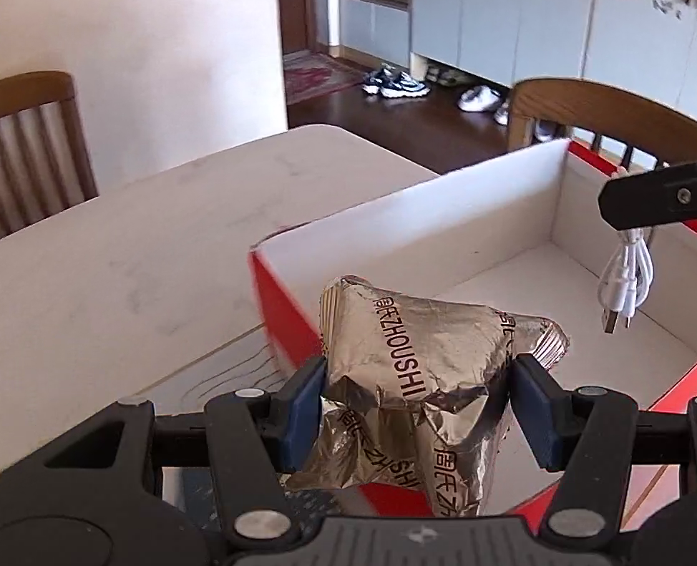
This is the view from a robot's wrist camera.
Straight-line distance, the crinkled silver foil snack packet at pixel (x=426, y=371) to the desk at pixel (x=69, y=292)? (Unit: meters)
0.431 m

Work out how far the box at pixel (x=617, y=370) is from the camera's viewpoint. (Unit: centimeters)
35.5 cm

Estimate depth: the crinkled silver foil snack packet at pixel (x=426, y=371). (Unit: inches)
5.2 in

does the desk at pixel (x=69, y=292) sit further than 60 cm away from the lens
no

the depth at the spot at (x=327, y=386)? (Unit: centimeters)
13.6 cm

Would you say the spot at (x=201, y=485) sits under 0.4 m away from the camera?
yes

